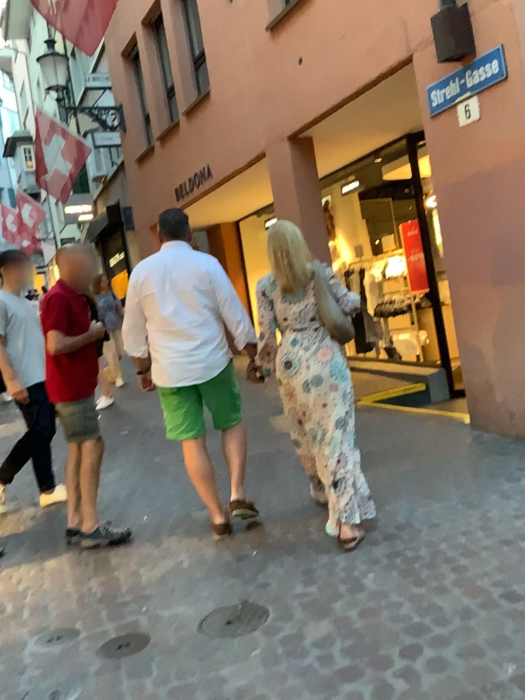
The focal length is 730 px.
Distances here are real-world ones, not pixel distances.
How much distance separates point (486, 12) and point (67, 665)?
14.1 feet

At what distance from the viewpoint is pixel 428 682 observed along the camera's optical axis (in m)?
2.34

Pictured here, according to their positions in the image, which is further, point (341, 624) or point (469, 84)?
point (469, 84)

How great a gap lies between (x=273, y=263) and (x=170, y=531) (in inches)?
63.7

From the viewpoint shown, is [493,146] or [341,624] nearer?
[341,624]

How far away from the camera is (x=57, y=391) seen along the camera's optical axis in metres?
4.21

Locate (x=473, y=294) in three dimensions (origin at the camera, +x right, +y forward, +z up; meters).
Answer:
(1.43, 4.94, 0.38)

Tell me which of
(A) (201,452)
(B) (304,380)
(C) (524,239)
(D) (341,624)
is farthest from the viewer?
(C) (524,239)

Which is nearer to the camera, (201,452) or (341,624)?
(341,624)

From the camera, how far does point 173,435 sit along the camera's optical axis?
3.98 metres

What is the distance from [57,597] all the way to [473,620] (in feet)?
6.31

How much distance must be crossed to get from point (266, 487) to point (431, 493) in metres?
1.13

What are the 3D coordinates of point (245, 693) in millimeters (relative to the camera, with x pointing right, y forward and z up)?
(-54, 2447, -1126)

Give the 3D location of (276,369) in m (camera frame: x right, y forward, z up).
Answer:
(0.07, 3.79, -0.10)

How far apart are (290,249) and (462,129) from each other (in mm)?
1728

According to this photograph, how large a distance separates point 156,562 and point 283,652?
1.24 metres

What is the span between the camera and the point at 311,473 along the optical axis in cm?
369

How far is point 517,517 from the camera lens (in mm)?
3578

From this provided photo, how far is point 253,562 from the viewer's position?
11.7ft

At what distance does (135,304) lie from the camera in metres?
3.92

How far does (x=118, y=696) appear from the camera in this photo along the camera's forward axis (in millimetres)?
2557

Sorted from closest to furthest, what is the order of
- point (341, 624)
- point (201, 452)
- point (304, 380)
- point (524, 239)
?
point (341, 624)
point (304, 380)
point (201, 452)
point (524, 239)

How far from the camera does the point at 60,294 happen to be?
4.18 metres
